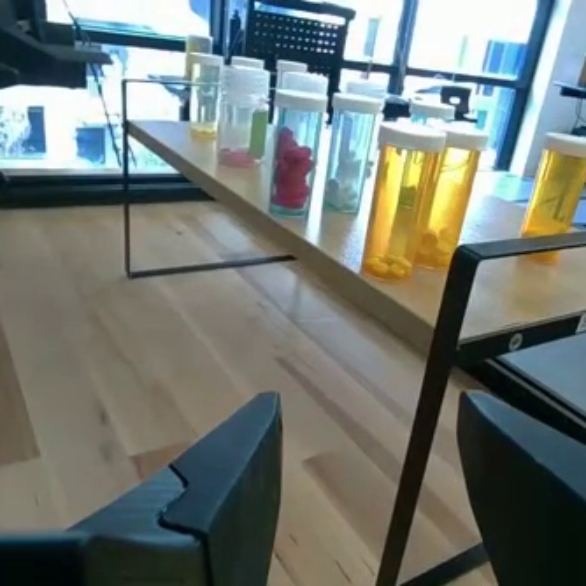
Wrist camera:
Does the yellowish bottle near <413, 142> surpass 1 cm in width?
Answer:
Yes.
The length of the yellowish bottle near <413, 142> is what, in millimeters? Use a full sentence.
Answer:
The longest measurement of the yellowish bottle near <413, 142> is around 63 mm.
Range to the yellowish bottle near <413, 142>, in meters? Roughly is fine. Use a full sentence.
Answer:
The estimated depth of the yellowish bottle near <413, 142> from the camera is 0.22 m.
